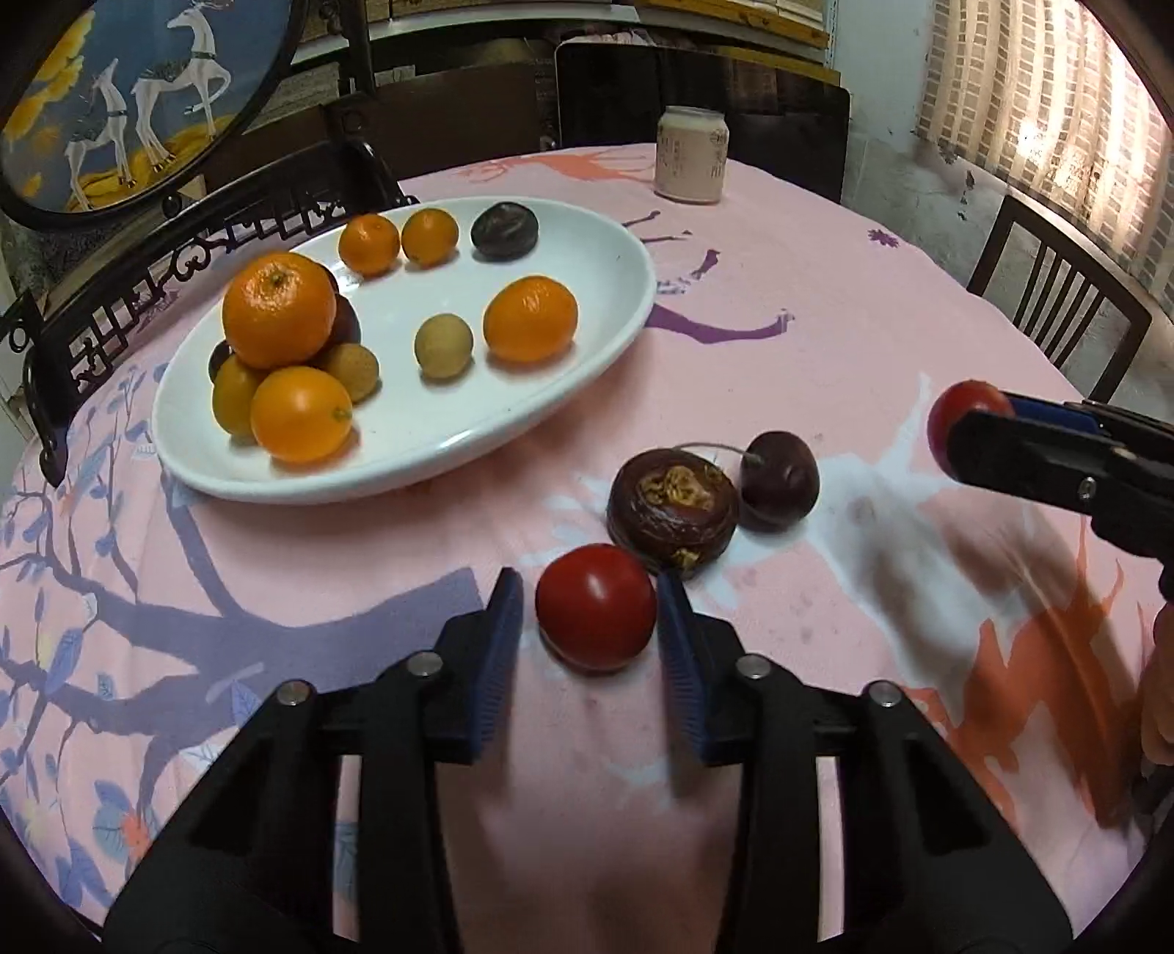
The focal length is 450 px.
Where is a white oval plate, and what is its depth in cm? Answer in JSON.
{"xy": [587, 243], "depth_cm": 23.1}
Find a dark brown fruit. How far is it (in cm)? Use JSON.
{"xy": [672, 509], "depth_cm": 12.4}
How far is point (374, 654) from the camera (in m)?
0.112
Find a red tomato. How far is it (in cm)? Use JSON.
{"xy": [596, 607], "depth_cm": 10.1}
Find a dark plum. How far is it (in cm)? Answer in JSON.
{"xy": [779, 478], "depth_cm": 12.9}
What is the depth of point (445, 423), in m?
0.160
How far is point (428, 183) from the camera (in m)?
0.405
